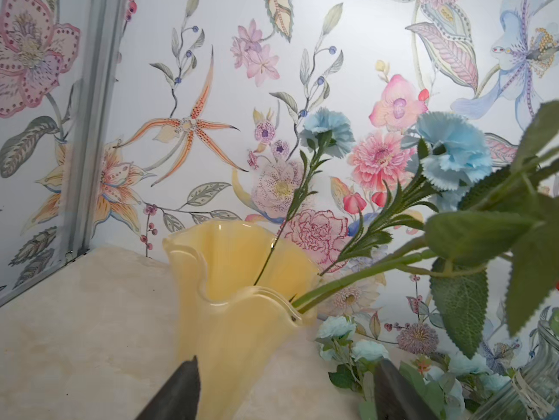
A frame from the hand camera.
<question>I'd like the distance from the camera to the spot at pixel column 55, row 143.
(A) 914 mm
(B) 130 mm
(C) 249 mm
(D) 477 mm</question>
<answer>D</answer>
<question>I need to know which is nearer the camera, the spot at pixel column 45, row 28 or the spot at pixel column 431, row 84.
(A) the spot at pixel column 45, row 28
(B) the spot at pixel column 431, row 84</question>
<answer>A</answer>
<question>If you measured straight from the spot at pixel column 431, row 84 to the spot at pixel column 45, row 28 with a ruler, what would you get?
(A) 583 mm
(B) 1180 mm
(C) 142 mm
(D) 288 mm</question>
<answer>A</answer>
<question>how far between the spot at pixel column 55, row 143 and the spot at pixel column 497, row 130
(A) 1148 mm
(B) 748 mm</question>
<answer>B</answer>
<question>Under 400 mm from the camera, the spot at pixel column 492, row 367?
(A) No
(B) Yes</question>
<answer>A</answer>
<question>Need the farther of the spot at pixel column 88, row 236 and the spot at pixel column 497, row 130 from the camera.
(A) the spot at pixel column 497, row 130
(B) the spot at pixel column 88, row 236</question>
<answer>B</answer>
